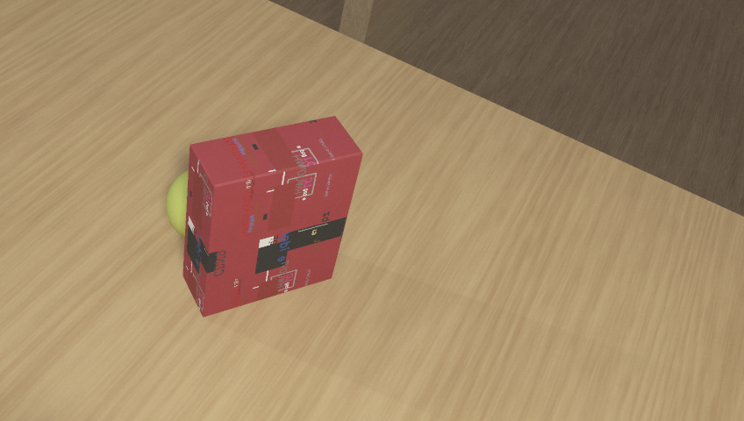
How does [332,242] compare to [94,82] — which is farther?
[94,82]

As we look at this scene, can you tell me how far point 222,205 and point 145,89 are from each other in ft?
0.638

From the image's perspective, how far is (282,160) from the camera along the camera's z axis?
35.2 cm

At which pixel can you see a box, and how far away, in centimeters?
[267,211], 36.2 centimeters

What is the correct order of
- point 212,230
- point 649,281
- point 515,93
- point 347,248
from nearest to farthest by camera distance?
point 212,230 → point 347,248 → point 649,281 → point 515,93

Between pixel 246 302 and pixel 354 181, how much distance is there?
8.4cm

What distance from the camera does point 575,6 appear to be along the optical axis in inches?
103.71

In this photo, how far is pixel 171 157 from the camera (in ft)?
1.541

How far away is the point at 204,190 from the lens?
1.135ft

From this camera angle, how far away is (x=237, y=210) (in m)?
0.352

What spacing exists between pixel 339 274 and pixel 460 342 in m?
0.072

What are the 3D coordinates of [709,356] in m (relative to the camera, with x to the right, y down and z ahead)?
(0.184, 0.080, 0.444)

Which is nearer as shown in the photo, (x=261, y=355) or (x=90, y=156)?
(x=261, y=355)

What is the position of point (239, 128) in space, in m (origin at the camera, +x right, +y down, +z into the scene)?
(-0.081, -0.050, 0.499)

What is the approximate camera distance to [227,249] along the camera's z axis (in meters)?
0.367

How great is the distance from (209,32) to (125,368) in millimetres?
276

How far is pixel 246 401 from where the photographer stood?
1.211 feet

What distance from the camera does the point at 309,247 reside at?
1.307 feet
